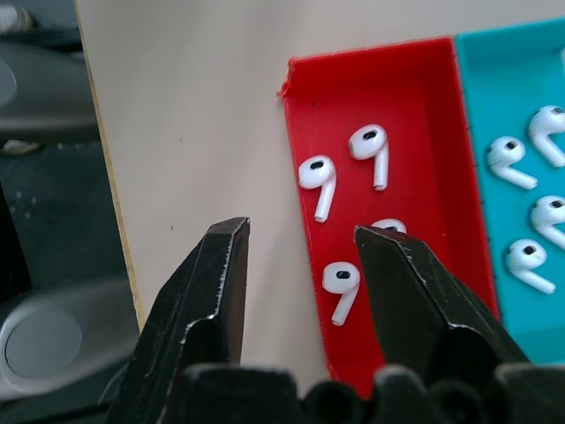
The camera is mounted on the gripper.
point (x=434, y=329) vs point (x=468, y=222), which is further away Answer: point (x=468, y=222)
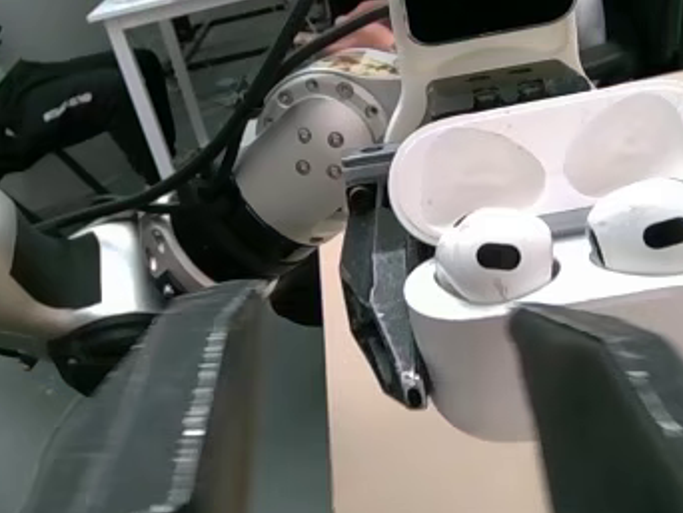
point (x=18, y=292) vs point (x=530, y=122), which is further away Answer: point (x=18, y=292)
